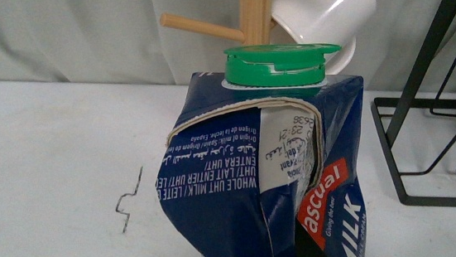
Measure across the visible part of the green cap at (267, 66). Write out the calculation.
True size ≈ 2.7 cm
Edge pixels: (226, 67), (325, 65)
Apparent size = √((325 − 226)² + (67 − 65)²) = 99 px
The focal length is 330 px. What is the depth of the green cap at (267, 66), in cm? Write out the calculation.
Depth = focal length × true size / apparent size = 330 × 2.7 / 99 = 9.0 cm
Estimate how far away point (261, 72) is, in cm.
8.6
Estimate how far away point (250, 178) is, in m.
0.066
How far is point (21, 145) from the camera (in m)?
0.373
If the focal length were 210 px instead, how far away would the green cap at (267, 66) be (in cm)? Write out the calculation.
Depth = focal length × true size / apparent size = 210 × 2.7 / 99 = 5.7 cm
